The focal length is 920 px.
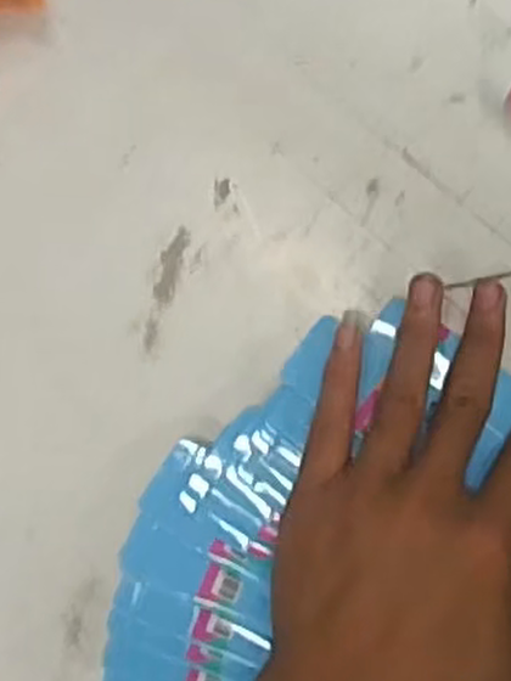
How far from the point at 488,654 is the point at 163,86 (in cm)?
25.1

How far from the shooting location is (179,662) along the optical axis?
365 mm

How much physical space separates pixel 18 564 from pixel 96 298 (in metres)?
0.116

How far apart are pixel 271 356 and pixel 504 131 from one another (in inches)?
5.14

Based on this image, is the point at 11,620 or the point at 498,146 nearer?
the point at 498,146

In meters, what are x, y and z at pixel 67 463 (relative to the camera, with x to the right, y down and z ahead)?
(-0.078, 0.051, 0.398)

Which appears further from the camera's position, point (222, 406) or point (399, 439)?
point (222, 406)

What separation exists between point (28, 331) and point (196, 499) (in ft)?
0.336

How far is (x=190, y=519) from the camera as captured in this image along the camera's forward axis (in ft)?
1.202

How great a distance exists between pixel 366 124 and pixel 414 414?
0.393 ft

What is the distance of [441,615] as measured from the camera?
1.015 ft

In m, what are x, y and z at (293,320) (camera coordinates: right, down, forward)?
(0.016, -0.009, 0.375)

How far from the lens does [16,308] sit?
39.5 centimetres

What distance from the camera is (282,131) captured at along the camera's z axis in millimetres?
376

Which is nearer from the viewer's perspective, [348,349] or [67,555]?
[348,349]

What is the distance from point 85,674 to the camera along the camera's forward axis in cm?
39.2

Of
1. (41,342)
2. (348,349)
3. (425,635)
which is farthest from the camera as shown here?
(41,342)

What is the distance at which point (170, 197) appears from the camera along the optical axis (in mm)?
385

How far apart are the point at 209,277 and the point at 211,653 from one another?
5.73 inches

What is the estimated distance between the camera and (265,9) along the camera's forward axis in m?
0.375

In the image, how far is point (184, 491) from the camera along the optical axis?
36.7cm

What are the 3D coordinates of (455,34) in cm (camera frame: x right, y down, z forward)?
(8.2, -12.5, 36.2)

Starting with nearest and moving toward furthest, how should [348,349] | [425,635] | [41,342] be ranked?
[425,635] → [348,349] → [41,342]
